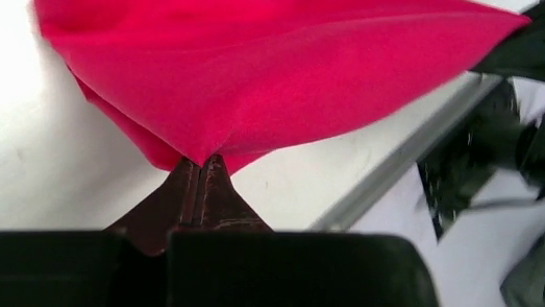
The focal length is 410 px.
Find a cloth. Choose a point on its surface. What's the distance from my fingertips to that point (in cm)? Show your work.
Where the fingertips would meet: at (203, 162), depth ≈ 14.9 cm
Cloth: at (237, 19), depth ≈ 28.4 cm
Forward = object depth - fingertip depth = 28.4 - 14.9 = 13.5 cm
Right of the fingertips ≈ 1.8 cm
Down from the fingertips ≈ -8.4 cm
Total distance = sqrt(forward^2 + right^2 + down^2) = sqrt(13.5^2 + 1.8^2 + (-8.4)^2) = 16.0 cm
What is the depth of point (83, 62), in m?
0.23
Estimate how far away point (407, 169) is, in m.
0.45
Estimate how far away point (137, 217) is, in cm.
8.8
